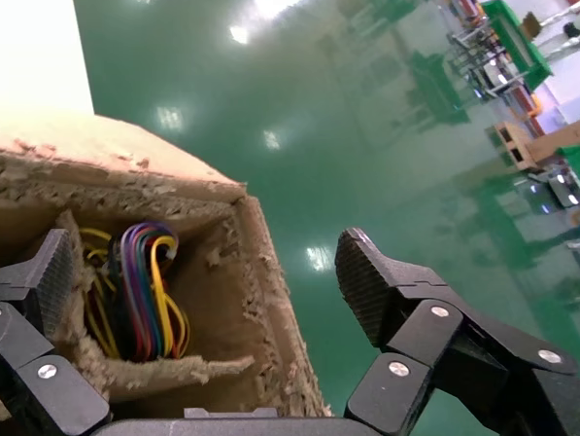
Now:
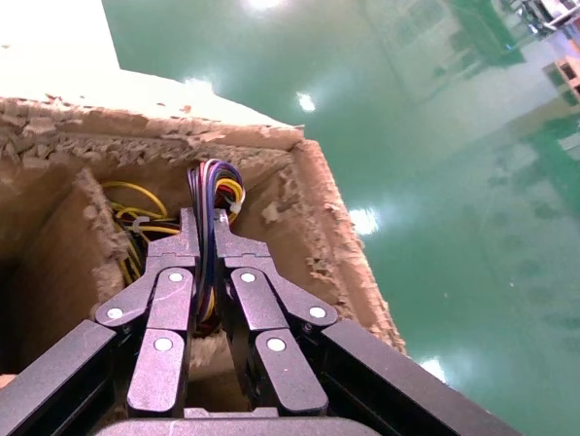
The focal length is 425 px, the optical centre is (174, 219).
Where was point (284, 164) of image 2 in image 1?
[227, 216]
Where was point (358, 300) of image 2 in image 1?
[281, 340]
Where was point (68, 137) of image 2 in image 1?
[37, 184]
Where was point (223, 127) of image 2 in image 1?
[175, 182]
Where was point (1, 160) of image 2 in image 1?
out of view
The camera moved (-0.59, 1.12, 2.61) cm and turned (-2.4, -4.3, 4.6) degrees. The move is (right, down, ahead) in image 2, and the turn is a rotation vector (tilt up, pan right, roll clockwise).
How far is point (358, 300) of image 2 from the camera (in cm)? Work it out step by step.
Same point in image 1: (281, 340)
Lens distortion: small
Corrected for the turn = (281, 340) rotated by (2.4, 4.3, -4.6) degrees = (323, 313)
Shift in x = 323 - 358 = -35 px
Pixels from centre = 323 - 174 = 149 px
Depth = (focal length · move right - pixels from centre · move ahead) / shift = (425 · (-0.59) - 149 · 2.61) / (-35) = (-250.75 - 388.89) / (-35) = -639.64 / (-35) = 18.3 cm
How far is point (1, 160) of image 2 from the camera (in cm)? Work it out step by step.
Same point in image 1: out of view, so can't triangulate
Depth by eye ≈ 15.4 cm
